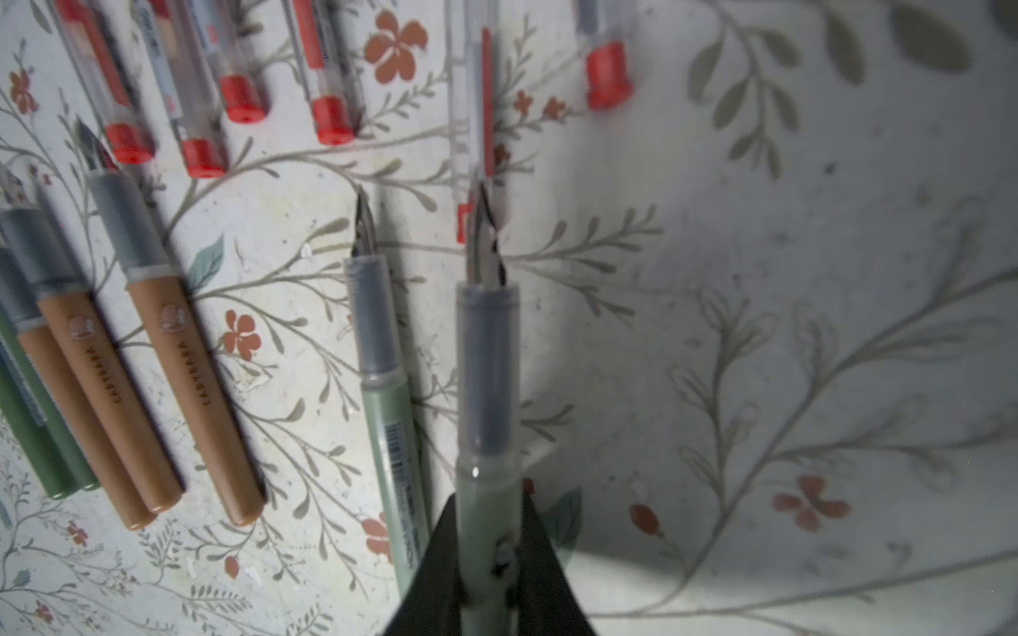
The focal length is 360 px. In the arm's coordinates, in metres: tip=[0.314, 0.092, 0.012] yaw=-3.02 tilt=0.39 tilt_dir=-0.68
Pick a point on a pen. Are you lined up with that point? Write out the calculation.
Pen: pixel (160, 303)
Going straight down, the gripper lands at: (495, 515)
Offset right in the image ≈ -0.103 m
Offset up in the image ≈ 0.050 m
Image right, in the arm's axes = (cos(yaw), sin(yaw)) = (cos(-3.02), sin(-3.02)) = (-0.993, -0.121)
Image up, in the arm's axes = (-sin(yaw), cos(yaw)) = (0.121, -0.993)
Move = offset right × image right + offset up × image up = -0.103 × (-0.993, -0.121) + 0.050 × (0.121, -0.993) = (0.108, -0.037) m
Goal = tip + move = (0.314, 0.092) + (0.108, -0.037) = (0.422, 0.055) m
Distance to move = √(0.108² + (-0.037)²) = 0.114 m
Lined up (within 0.02 m)? 0.114 ≥ 0.02, so no
